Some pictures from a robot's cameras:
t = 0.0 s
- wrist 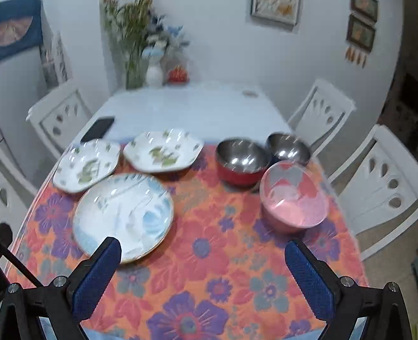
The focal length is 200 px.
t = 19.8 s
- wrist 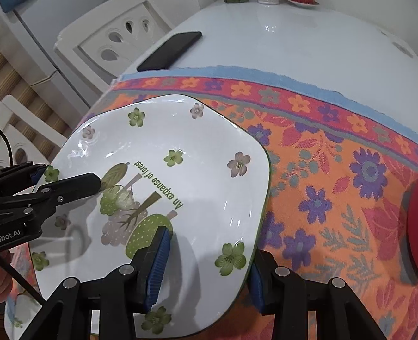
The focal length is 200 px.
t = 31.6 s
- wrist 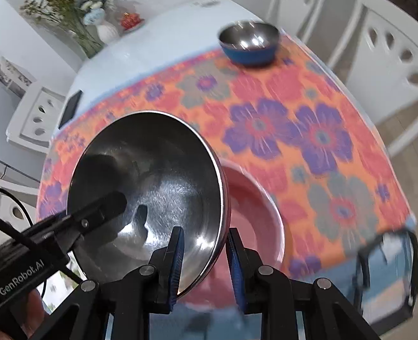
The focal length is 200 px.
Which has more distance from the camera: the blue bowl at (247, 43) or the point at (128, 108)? point at (128, 108)
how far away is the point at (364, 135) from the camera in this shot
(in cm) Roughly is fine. 22
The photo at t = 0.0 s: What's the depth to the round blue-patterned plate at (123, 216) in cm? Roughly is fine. 34
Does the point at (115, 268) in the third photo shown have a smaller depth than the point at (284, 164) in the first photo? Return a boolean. true
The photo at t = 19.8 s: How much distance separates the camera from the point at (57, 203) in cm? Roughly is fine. 11
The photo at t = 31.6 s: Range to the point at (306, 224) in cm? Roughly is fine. 20
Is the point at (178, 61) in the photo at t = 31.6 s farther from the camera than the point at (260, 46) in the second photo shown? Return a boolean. true
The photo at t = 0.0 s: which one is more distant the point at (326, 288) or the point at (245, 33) point at (245, 33)
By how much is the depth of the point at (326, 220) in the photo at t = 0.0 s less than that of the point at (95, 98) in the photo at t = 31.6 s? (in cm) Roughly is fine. 14
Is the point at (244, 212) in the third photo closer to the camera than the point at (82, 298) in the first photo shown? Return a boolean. false
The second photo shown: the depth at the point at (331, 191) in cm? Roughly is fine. 15
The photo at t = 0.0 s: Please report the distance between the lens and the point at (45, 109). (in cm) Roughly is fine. 49
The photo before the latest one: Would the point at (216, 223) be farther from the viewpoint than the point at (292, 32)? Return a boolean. false
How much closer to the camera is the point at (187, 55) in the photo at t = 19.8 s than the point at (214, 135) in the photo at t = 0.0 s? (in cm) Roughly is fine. 26
